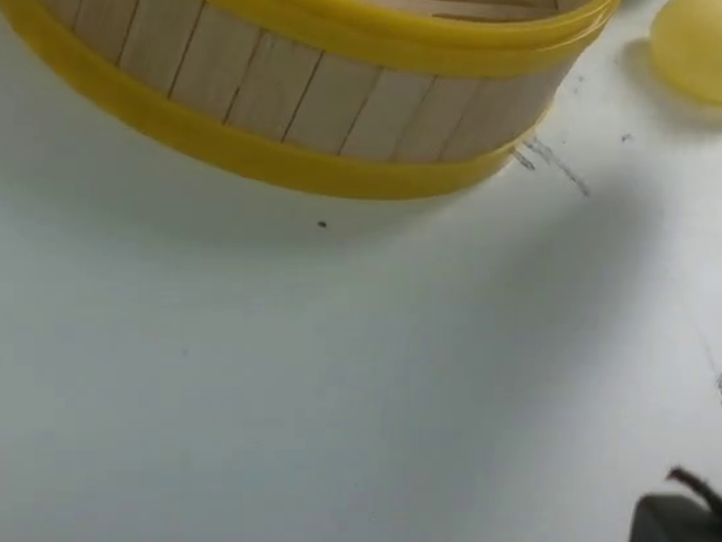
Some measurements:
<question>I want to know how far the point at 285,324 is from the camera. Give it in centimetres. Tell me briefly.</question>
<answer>Depth: 33.6 centimetres.</answer>
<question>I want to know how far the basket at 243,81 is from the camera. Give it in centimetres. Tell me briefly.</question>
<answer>Depth: 35.1 centimetres.</answer>
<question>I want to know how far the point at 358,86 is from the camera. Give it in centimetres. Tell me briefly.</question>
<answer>Depth: 35.5 centimetres.</answer>
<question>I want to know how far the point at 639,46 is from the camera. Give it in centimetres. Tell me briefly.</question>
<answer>Depth: 55.2 centimetres.</answer>
